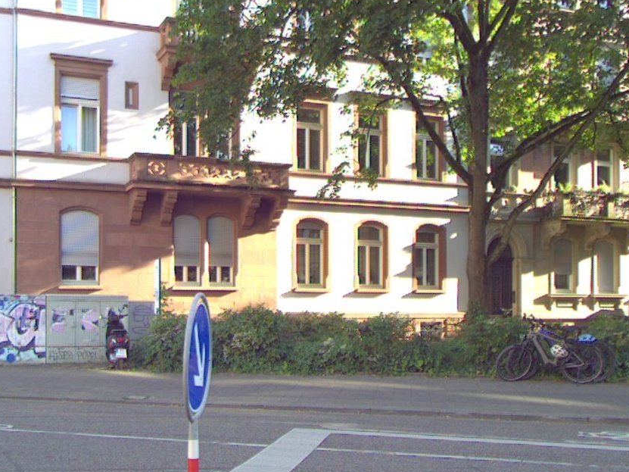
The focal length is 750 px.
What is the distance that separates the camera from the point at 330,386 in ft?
42.7

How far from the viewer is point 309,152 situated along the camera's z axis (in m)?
28.3

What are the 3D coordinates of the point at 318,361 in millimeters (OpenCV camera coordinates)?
(47, 2527, 15585)

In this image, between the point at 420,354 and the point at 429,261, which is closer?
the point at 420,354

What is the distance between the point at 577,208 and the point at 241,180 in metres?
15.0

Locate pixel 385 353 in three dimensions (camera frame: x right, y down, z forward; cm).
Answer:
(143, 233, 1557)

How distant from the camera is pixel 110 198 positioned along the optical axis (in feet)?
73.3

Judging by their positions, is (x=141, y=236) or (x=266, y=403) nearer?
(x=266, y=403)

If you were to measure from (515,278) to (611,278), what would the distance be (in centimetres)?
503

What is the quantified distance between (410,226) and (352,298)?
140 inches

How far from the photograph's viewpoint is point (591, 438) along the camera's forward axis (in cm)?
912

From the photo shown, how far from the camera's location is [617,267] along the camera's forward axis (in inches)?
1277

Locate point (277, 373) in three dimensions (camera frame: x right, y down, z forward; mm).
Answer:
(-753, 2626, 14674)

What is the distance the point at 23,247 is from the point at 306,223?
32.2 feet

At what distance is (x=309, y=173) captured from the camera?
25.9 meters

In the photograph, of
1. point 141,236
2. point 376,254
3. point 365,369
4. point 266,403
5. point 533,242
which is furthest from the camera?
point 533,242

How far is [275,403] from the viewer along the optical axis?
11603 mm

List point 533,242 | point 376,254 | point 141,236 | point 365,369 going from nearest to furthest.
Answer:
point 365,369
point 141,236
point 376,254
point 533,242

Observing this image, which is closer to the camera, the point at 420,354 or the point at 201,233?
the point at 420,354

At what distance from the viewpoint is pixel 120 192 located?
22.5 meters

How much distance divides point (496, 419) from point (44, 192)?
1553cm

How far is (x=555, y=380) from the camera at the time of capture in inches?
557

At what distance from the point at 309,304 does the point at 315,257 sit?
1.80 meters
